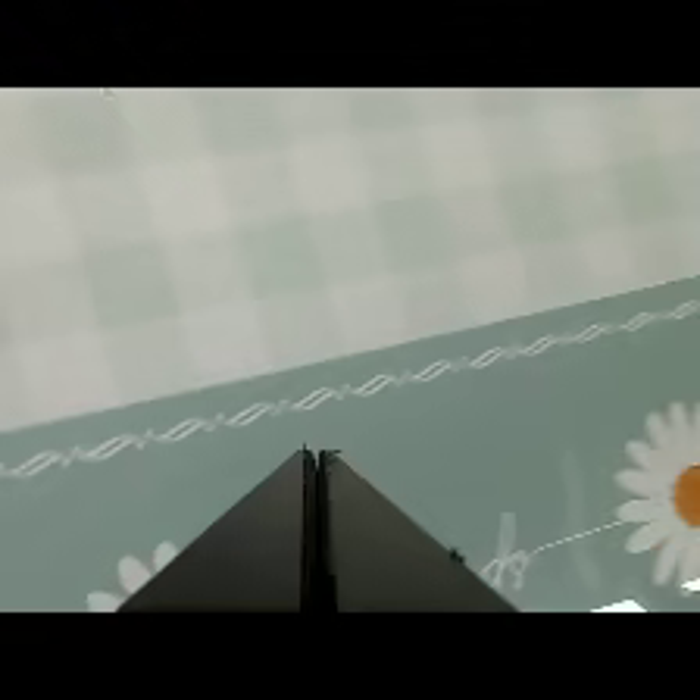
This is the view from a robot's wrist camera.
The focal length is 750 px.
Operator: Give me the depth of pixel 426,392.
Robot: Around 0.406 m.
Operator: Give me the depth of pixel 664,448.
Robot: Around 0.451 m.
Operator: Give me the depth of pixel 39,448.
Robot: Around 0.346 m.
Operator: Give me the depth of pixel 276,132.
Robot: Around 0.378 m.
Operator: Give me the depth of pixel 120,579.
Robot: Around 0.355 m.
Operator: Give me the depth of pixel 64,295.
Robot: Around 0.348 m.
